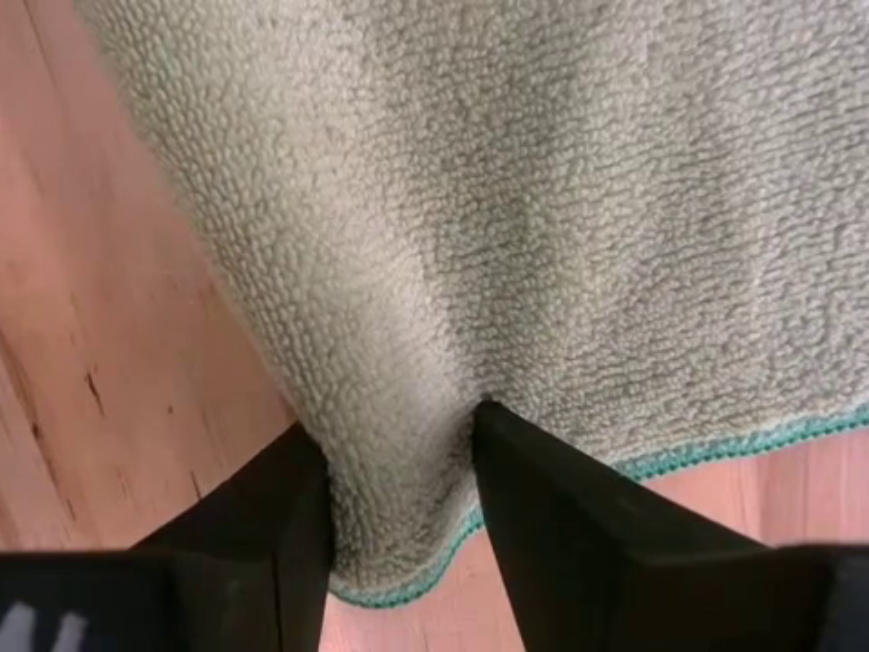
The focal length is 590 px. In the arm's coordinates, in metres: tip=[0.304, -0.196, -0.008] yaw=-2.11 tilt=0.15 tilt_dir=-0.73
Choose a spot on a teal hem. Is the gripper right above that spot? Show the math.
Teal hem: at (739, 446)
Spot straight below the gripper: (411, 428)
Offset right in the picture ≈ 0.059 m
Offset up in the picture ≈ -0.002 m
Picture right, in the arm's axes = (cos(yaw), sin(yaw)) = (cos(-2.11), sin(-2.11)) = (-0.513, -0.858)
Picture up, in the arm's axes = (-sin(yaw), cos(yaw)) = (0.858, -0.513)
Move = offset right × picture right + offset up × picture up = 0.059 × (-0.513, -0.858) + (-0.002) × (0.858, -0.513) = (-0.032, -0.050) m
Target = tip + move = (0.304, -0.196) + (-0.032, -0.050) = (0.272, -0.246) m
Distance to move = √((-0.032)² + (-0.050)²) = 0.059 m
Lined up (within 0.02 m)? 0.059 ≥ 0.02, so no
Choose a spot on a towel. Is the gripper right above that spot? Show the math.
Towel: at (558, 207)
Spot straight below the gripper: (411, 428)
Offset right in the picture ≈ 0.023 m
Offset up in the picture ≈ 0.040 m
Picture right, in the arm's axes = (cos(yaw), sin(yaw)) = (cos(-2.11), sin(-2.11)) = (-0.513, -0.858)
Picture up, in the arm's axes = (-sin(yaw), cos(yaw)) = (0.858, -0.513)
Move = offset right × picture right + offset up × picture up = 0.023 × (-0.513, -0.858) + 0.040 × (0.858, -0.513) = (0.023, -0.040) m
Target = tip + move = (0.304, -0.196) + (0.023, -0.040) = (0.327, -0.236) m
Distance to move = √(0.023² + (-0.040)²) = 0.046 m
Lined up (within 0.02 m)? 0.046 ≥ 0.02, so no
